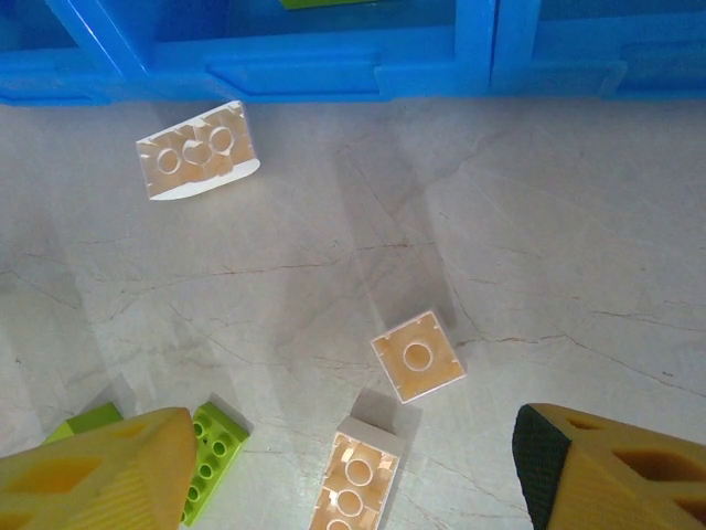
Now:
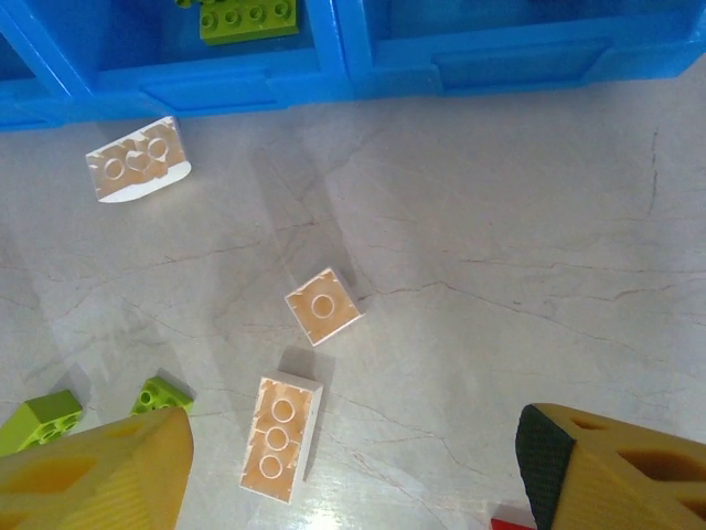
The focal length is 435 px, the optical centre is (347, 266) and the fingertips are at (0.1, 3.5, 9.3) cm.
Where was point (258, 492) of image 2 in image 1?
out of view
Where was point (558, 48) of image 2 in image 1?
out of view
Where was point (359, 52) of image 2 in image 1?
[516, 38]
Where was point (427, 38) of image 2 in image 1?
[619, 19]
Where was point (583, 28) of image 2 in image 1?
out of view
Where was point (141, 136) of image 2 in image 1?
[201, 122]
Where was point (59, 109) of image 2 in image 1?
[106, 86]
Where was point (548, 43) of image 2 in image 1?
out of view
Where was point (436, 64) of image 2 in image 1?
[625, 60]
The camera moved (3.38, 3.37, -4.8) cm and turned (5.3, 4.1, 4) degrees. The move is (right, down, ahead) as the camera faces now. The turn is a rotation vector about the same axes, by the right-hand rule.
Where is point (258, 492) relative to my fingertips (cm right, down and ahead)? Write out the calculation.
In image 1: out of view, so can't triangulate
Depth: about 23.7 cm
Right of the camera = (x - centre x) * depth / focal length = (258 - 347) * 23.7 / 435 = -4.8 cm
Down from the camera = (y - centre y) * depth / focal length = (492 - 266) * 23.7 / 435 = 12.3 cm
Offset = (right, down, depth) - fingertips = (-4.8, 12.3, 23.7) - (0.1, 3.5, 9.3) = (-4.9, 8.8, 14.4) cm
Between the fingers? no
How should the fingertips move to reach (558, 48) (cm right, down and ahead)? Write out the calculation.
In image 1: out of view, so can't triangulate
Depth: about 18.5 cm
Right of the camera: about 9.1 cm
Down from the camera: about -9.4 cm
Offset = (right, down, depth) - fingertips = (9.1, -9.4, 18.5) - (0.1, 3.5, 9.3) = (9.0, -12.9, 9.2) cm
Between the fingers? no
